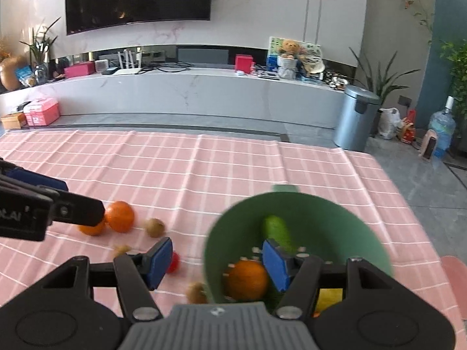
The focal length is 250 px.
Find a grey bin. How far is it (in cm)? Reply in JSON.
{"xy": [361, 103], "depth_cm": 118.5}
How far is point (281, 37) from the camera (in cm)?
149.9
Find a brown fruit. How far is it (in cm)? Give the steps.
Pixel: (154, 227)
Endpoints: (144, 227), (165, 227)
Span in the image = 165 - 144 = 21 px
Real span ≈ 2.7 cm
Depth = focal length × real span / span in the image = 250 × 2.7 / 21 = 32.1 cm
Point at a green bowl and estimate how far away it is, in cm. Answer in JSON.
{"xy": [319, 224], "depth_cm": 27.7}
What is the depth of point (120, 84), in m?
1.552
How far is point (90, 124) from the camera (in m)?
1.549
